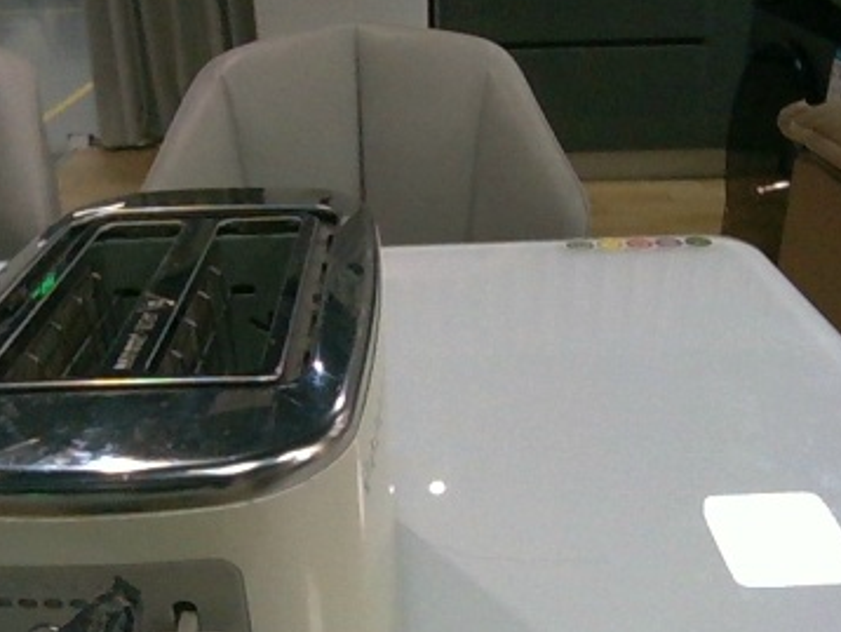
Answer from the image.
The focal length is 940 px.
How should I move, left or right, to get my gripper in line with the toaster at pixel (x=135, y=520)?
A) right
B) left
B
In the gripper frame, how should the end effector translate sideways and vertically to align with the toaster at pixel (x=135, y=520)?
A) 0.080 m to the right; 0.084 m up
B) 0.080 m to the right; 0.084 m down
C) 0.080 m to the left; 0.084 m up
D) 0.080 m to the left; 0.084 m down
D
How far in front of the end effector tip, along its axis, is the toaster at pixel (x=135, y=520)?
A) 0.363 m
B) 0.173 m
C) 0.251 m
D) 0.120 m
D
